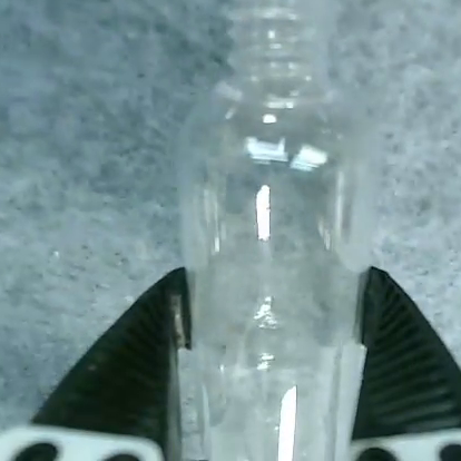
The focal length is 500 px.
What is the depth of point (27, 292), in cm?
14.9
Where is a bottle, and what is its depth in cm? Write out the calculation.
Position in the image: (277, 166)
Endpoints: (182, 225), (371, 225)
Size in pixels = 371 - 182 = 189 px
True size ≈ 4.8 cm
Distance = focal length × true size / size in pixels = 500 × 4.8 / 189 = 12.7 cm
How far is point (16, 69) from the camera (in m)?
0.12
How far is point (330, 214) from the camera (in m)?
0.12
